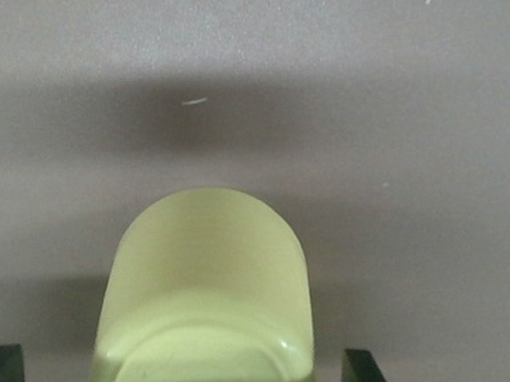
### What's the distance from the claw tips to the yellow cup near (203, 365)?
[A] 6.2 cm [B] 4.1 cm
B

